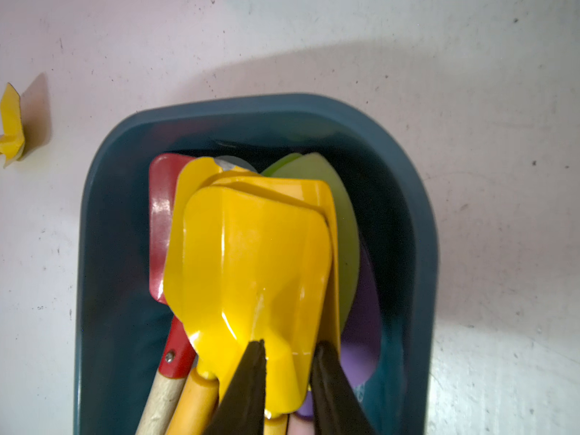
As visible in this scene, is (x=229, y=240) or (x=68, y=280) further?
(x=68, y=280)

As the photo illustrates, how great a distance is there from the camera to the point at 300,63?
5.91 inches

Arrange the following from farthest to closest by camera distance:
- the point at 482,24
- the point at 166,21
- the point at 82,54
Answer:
1. the point at 82,54
2. the point at 166,21
3. the point at 482,24

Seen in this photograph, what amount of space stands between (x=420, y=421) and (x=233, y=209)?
8.6 cm

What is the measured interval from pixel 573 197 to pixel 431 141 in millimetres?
61

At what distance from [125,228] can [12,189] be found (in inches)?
11.32

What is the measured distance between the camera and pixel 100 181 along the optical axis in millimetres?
131

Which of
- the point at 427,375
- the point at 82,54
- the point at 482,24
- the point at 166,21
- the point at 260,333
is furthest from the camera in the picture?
the point at 82,54

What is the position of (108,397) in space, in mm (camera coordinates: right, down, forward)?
(-114, 106, 155)

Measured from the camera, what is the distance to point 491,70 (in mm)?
113

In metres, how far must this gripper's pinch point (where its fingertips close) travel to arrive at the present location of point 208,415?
0.068

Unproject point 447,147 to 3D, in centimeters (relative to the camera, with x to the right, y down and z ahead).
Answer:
(7.9, -3.3, 12.0)

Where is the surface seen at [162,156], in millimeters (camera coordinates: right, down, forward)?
(-70, -31, 135)

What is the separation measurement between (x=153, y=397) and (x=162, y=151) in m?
0.132

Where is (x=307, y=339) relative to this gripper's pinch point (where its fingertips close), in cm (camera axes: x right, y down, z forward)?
(0.4, -1.0, -0.8)

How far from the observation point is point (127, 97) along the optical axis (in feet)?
0.705

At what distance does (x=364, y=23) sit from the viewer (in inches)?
5.31

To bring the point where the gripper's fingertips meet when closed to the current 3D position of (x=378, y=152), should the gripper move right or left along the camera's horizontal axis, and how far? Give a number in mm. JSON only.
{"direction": "right", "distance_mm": 24}

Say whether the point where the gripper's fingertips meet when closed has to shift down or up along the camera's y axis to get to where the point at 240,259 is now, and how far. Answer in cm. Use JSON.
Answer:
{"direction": "up", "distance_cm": 3.5}

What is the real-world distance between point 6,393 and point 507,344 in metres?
0.536

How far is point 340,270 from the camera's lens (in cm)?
10.2

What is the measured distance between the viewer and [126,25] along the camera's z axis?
0.214 meters

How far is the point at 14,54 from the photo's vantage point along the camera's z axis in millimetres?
293

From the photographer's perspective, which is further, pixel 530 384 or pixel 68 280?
pixel 68 280

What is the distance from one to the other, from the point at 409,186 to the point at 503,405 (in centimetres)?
12.3

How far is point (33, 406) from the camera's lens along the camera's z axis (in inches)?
11.57
